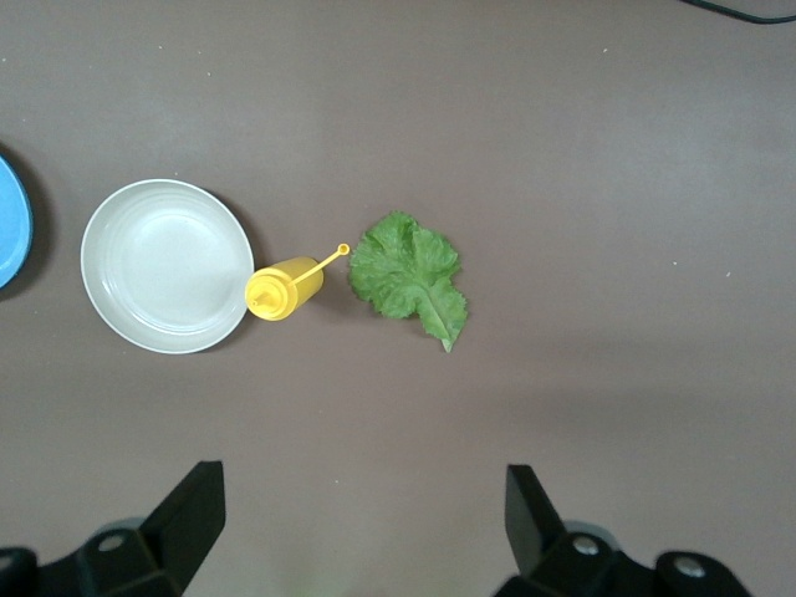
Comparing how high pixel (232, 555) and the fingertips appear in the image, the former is lower.
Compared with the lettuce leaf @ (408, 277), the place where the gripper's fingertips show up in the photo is lower.
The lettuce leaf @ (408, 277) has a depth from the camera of 54.8 cm.
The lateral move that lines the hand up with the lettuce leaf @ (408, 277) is 2.3 cm right.
